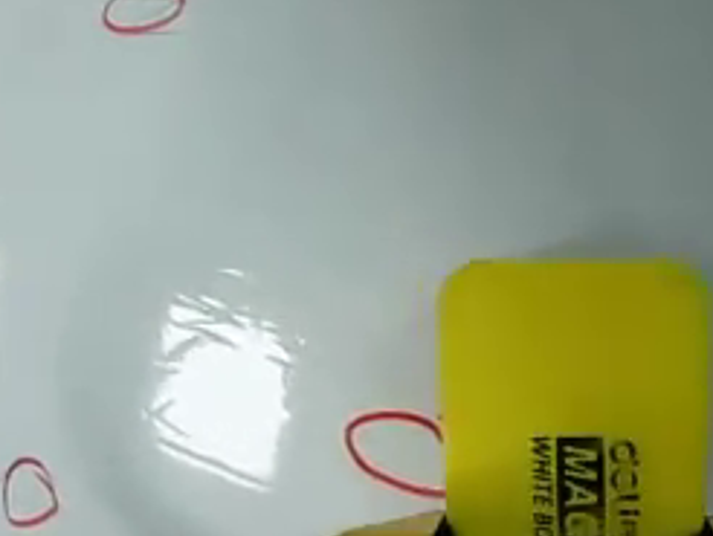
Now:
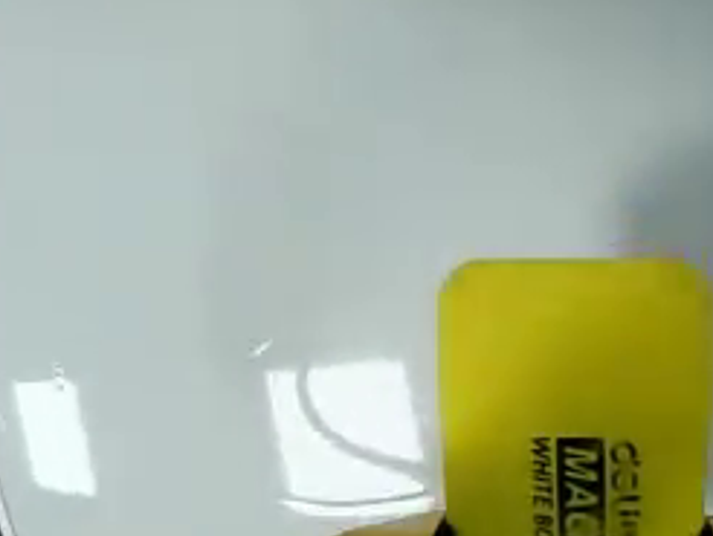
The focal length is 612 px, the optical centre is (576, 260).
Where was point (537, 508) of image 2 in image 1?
moved
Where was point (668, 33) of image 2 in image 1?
[116, 181]
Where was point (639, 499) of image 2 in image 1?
moved
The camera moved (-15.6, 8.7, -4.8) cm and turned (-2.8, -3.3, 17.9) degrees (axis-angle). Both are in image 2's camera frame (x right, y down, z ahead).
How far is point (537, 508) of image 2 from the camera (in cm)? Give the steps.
Same point in image 1: it moved, so can't triangulate
Depth by eye ≈ 9.4 cm
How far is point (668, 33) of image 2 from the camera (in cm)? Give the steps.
Same point in image 1: (116, 181)
Lens distortion: too large to triangulate
Depth by eye ≈ 19.3 cm
